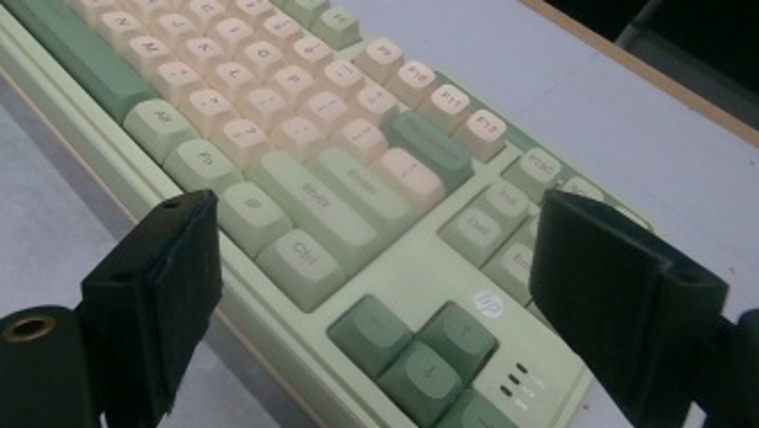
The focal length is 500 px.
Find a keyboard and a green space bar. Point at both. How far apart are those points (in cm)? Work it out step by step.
Keyboard: at (209, 76), depth: about 19.3 cm
Green space bar: at (76, 46), depth: about 18.2 cm
Offset in the image plane: about 4.7 cm
Depth offset = 19.3 - 18.2 = 1.1 cm
Straight-line distance = sqrt(offset in the image plane^2 + depth offset^2) = sqrt(4.7^2 + 1.1^2) = 4.8 cm
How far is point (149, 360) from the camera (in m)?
0.069
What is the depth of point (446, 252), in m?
0.169
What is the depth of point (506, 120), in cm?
22.5
